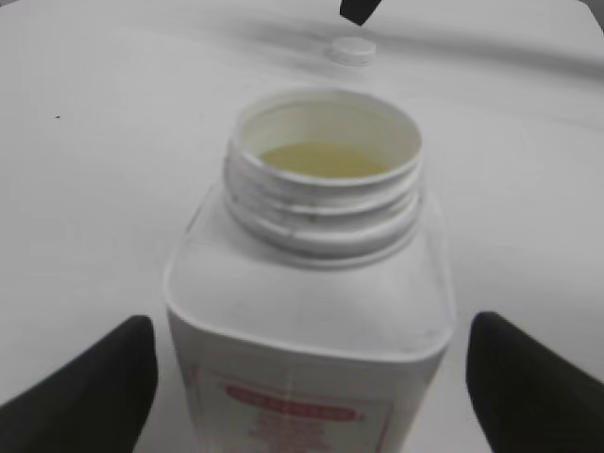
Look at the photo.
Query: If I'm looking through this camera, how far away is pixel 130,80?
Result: 11.8 in
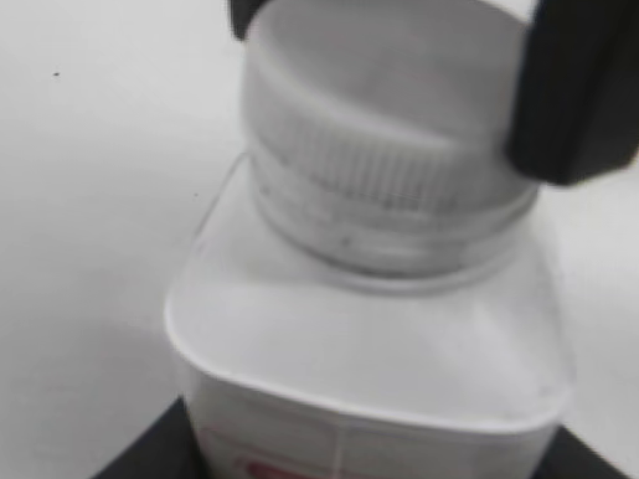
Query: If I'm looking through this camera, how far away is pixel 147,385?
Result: 6.6 in
